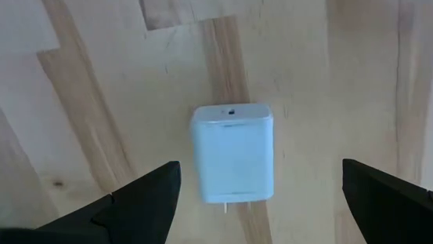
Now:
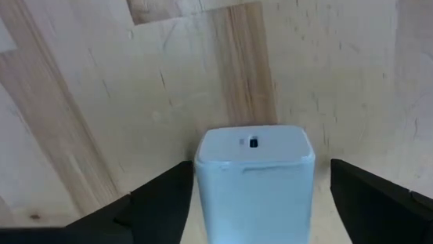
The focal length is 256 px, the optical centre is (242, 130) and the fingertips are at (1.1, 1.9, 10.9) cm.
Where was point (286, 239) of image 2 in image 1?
[256, 182]
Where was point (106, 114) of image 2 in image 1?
[123, 97]
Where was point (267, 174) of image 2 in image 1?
[239, 129]
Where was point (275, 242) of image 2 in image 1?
[248, 184]
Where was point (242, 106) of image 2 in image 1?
[223, 89]
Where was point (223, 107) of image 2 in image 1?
[209, 90]
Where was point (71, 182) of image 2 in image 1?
[91, 153]
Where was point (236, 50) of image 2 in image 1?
[219, 50]
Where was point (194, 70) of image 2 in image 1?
[189, 65]
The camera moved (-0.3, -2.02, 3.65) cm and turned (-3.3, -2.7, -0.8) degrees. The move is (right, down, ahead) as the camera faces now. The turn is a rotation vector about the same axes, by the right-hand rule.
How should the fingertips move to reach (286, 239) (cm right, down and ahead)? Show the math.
In image 1: (256, 182)
Lens distortion: small
Corrected for the turn = (256, 182) rotated by (3.3, 2.7, 0.8) degrees = (267, 167)
Disparity in y = 167 - 239 = -72 px
Pixels from centre = 167 - 130 = 37 px
Depth = (focal length * move down - pixels from centre * move ahead) / disparity = (256 * (-2.02) - 37 * 3.65) / (-72) = (-517.12 - 135.05) / (-72) = -652.17 / (-72) = 9.1 cm
Right of the camera = (x - centre x) * depth / focal length = (286 - 242) * 9.1 / 256 = 1.6 cm
Down from the camera = (y - centre y) * depth / focal length = (239 - 130) * 9.1 / 256 = 3.9 cm
Offset = (right, down, depth) - fingertips = (1.6, 3.9, 9.1) - (1.1, 1.9, 10.9) = (0.5, 2.0, -1.8) cm
Between the fingers? maybe
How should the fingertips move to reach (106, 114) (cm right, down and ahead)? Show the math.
In image 1: (123, 97)
Lens distortion: small
Corrected for the turn = (123, 97) rotated by (3.3, 2.7, 0.8) degrees = (137, 81)
Disparity in y = 81 - 114 = -33 px
Pixels from centre = 81 - 130 = -49 px
Depth = (focal length * move down - pixels from centre * move ahead) / disparity = (256 * (-2.02) - (-49) * 3.65) / (-33) = (-517.12 - (-178.85)) / (-33) = -338.27 / (-33) = 10.3 cm
Right of the camera = (x - centre x) * depth / focal length = (106 - 242) * 10.3 / 256 = -5.5 cm
Down from the camera = (y - centre y) * depth / focal length = (114 - 130) * 10.3 / 256 = -0.6 cm
Offset = (right, down, depth) - fingertips = (-5.5, -0.6, 10.3) - (1.1, 1.9, 10.9) = (-6.6, -2.5, -0.6) cm
Between the fingers? no
